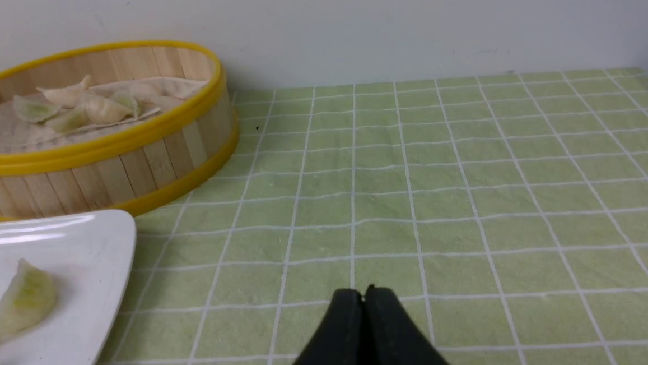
Which is the far one, pixel (475,327) or pixel (441,167)?

That's pixel (441,167).

Is pixel (523,4) farther from the camera than pixel (227,341)?

yes

How far into the scene is pixel (639,281), counting from the camera?

About 30.9 cm.

Pixel (586,290) closer than 50 cm to the lens?

yes

Say the depth of pixel (535,81).

About 56.9 cm from the camera.

Measure pixel (535,81) to pixel (441,167), straight line.

It comes to 21.2 cm.

